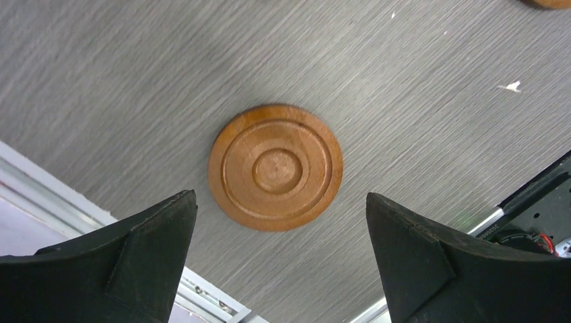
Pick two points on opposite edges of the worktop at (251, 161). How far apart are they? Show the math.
Physical size ≈ 45.5 cm
Opposite edges: (36, 161), (553, 161)
Size in pixels = 553 - 36 = 517 px
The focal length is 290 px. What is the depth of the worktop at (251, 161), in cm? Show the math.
Distance from the camera = focal length * physical size / size in pixels = 290 * 45.5 / 517 = 25.5 cm
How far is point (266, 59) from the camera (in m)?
0.214
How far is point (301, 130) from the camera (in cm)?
22.7
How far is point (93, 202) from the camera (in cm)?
23.7
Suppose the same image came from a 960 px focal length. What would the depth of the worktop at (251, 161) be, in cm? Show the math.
Distance from the camera = focal length * physical size / size in pixels = 960 * 45.5 / 517 = 84.5 cm
